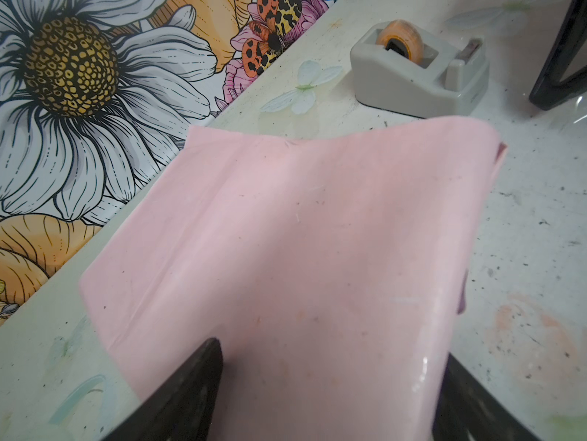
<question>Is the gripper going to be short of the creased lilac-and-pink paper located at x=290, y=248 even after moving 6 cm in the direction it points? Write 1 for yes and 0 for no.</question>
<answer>0</answer>
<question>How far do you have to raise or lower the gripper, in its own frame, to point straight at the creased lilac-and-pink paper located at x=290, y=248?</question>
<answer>Move 2.6 cm up.</answer>
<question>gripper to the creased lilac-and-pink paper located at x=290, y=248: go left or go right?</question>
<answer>The answer is left.</answer>
